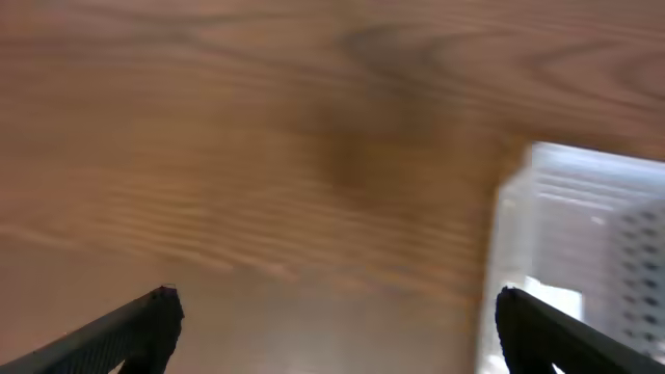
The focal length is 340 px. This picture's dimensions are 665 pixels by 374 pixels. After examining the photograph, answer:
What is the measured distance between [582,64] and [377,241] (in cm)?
28.6

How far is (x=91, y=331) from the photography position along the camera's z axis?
0.07 meters

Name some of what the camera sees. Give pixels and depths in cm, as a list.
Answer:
- white container (582,249): 30.4 cm

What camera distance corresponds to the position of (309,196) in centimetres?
33.0

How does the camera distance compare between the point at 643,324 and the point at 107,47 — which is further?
the point at 107,47

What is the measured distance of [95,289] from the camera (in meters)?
0.32

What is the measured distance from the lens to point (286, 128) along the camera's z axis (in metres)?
0.35

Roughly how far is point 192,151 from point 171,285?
0.438 ft

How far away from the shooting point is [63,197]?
0.34m

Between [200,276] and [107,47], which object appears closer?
[200,276]

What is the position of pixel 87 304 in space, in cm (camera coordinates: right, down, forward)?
(-23.3, 11.0, 31.3)

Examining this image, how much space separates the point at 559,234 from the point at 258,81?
335 millimetres

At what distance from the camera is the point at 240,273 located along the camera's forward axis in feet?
1.03

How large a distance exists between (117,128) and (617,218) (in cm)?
50.2

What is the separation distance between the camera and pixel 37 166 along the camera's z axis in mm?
352

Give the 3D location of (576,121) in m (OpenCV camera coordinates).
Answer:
(0.242, -0.067, 0.336)

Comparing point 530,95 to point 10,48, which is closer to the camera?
point 530,95

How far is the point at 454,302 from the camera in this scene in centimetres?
29.9
